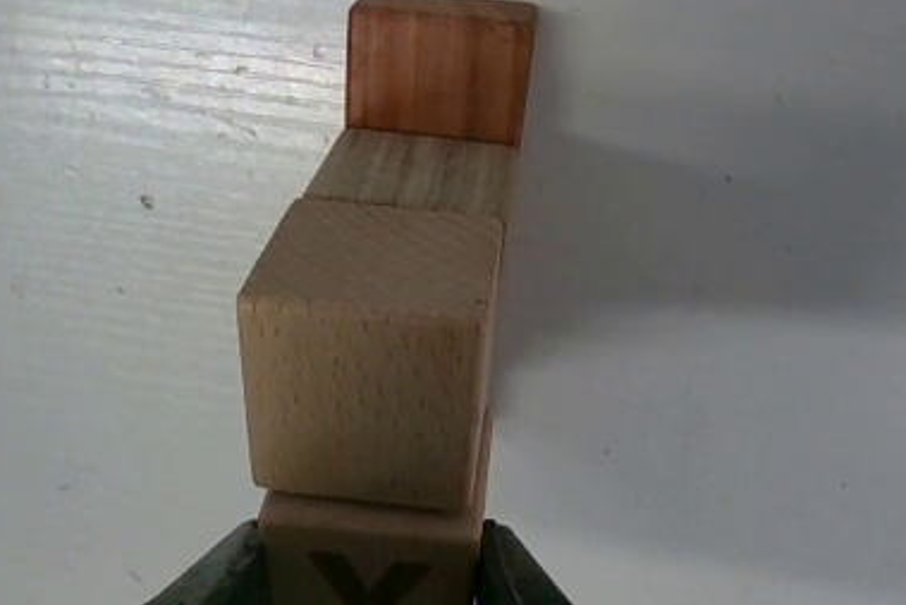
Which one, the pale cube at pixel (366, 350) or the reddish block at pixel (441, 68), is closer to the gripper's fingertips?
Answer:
The pale cube.
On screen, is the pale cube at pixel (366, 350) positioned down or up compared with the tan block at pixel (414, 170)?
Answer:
Down.
